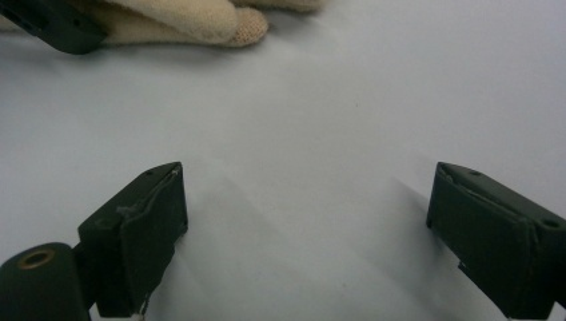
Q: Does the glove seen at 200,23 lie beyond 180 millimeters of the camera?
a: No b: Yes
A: a
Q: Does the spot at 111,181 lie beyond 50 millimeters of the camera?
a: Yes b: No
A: a
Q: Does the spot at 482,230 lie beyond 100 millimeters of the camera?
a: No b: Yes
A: a
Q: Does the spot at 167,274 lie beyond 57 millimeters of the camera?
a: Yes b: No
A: a
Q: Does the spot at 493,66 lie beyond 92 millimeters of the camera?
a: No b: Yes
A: b
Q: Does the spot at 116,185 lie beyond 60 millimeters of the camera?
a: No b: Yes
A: b
